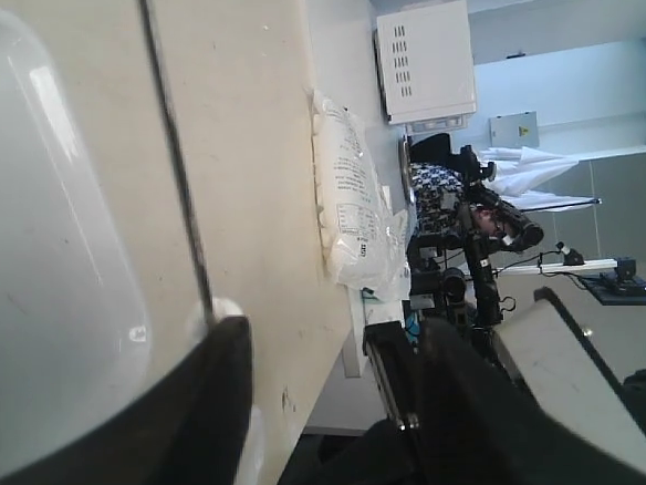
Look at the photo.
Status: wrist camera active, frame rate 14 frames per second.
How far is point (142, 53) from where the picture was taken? It's about 0.352 meters away.
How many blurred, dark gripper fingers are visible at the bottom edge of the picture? Two blurred, dark gripper fingers are visible.
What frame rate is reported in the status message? The reported frame rate is 14 frames per second.
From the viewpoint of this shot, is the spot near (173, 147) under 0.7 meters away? Yep.
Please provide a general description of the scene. The photo shows a pale tabletop in an indoor workspace, with a whitish container on the left and a printed plastic package near the table's edge. Dark mechanical equipment and cables are visible on the right, with white walls in the background.
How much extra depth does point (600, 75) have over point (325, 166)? Roughly 3.860 meters farther from the camera.
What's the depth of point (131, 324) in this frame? Close to 0.300 meters.
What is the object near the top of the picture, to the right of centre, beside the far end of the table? It is a white, box-shaped object with rows of slots on its side.
